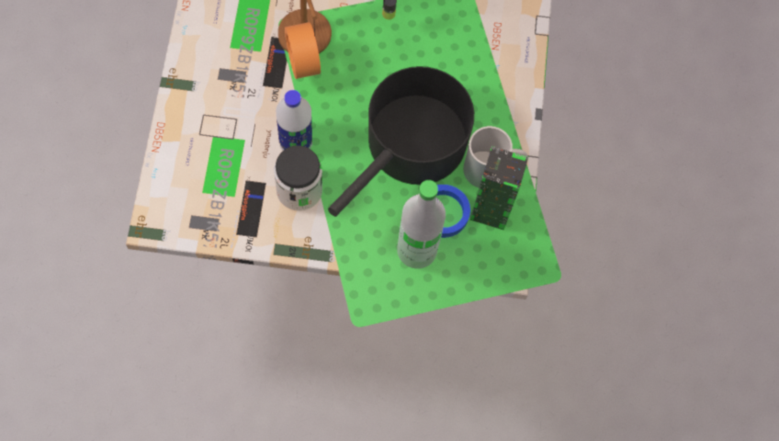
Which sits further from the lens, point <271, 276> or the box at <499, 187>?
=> point <271, 276>
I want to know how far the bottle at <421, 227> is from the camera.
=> about 2.05 metres
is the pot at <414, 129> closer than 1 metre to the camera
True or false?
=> false
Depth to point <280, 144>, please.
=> about 2.29 metres
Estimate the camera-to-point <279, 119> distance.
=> about 2.18 metres
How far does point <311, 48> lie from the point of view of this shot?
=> about 2.23 metres
